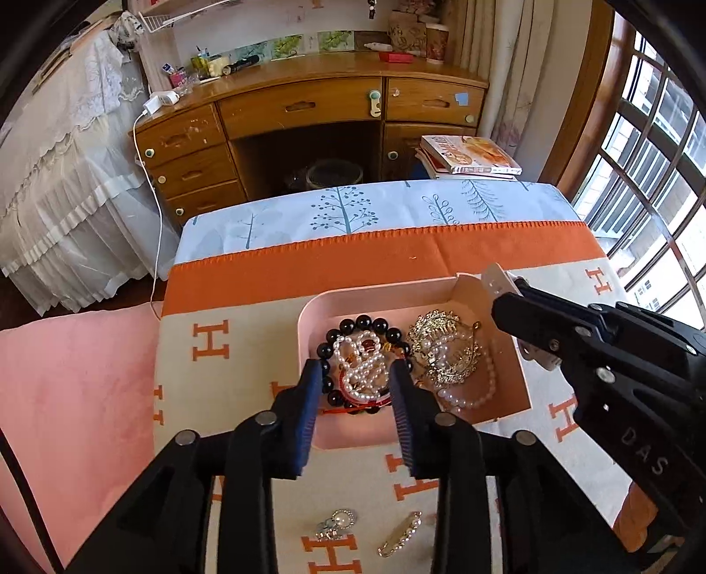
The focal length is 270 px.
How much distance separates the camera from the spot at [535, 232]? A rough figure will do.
32 centimetres

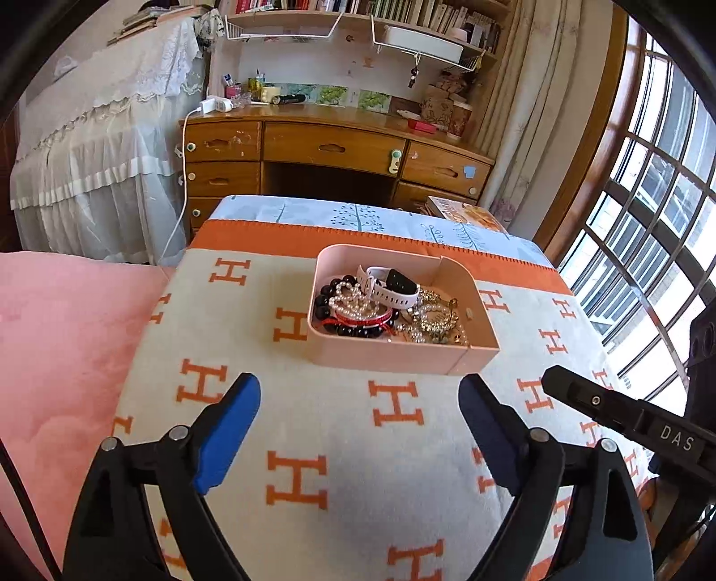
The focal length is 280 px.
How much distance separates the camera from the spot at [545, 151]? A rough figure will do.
71 centimetres

